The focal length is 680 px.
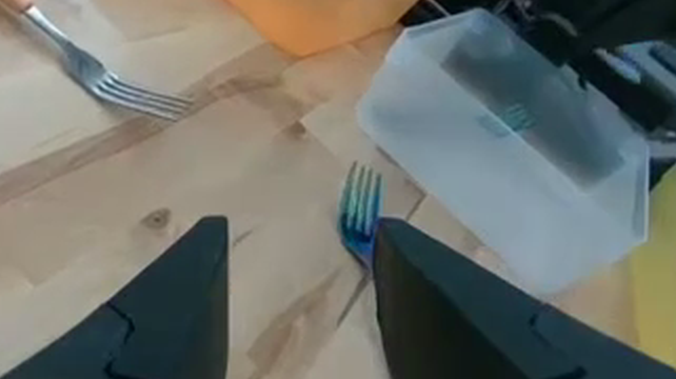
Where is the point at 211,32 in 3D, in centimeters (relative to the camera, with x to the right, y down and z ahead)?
(-8.1, -10.0, 42.2)

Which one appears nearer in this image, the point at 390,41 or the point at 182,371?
the point at 182,371

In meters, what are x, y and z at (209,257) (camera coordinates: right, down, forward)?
(-0.017, 0.009, 0.088)

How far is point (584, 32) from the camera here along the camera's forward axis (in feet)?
1.524

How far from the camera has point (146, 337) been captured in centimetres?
6.6

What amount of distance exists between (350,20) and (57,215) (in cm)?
30.5

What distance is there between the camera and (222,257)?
90 millimetres

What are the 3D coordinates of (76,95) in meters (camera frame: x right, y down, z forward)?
(-0.119, -0.042, 0.295)

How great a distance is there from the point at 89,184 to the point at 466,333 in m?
0.218

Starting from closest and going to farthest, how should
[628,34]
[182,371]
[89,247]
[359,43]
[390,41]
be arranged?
[182,371] < [89,247] < [628,34] < [359,43] < [390,41]

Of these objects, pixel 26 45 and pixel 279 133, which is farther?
pixel 279 133

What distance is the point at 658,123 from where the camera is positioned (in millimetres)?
1035

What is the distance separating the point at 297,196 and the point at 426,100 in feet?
0.396

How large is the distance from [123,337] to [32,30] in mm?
288

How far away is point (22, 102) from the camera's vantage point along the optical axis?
0.269m

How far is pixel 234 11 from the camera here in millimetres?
465

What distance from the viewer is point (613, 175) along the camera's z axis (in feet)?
1.897

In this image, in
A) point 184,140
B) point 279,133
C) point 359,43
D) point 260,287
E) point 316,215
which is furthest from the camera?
point 359,43

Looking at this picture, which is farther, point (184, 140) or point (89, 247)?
point (184, 140)

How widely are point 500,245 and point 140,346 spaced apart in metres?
0.395

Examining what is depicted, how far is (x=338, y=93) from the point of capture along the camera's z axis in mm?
474

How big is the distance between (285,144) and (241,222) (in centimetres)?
8.4

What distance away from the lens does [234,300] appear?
0.272 metres
